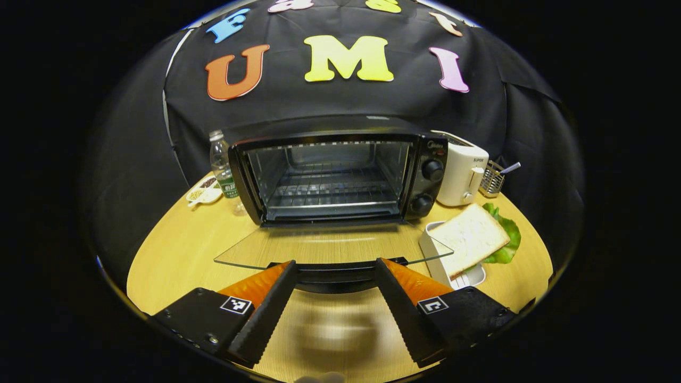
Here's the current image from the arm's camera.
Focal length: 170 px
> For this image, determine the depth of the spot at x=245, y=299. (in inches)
Approximately 3.0 inches
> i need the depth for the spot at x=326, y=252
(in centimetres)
Approximately 27.1 centimetres
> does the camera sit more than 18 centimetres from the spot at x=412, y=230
Yes
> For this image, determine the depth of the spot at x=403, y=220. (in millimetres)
Approximately 290 millimetres
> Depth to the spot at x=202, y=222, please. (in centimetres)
Approximately 32.7 centimetres
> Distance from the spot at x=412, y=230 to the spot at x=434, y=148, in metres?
Approximately 0.177 metres
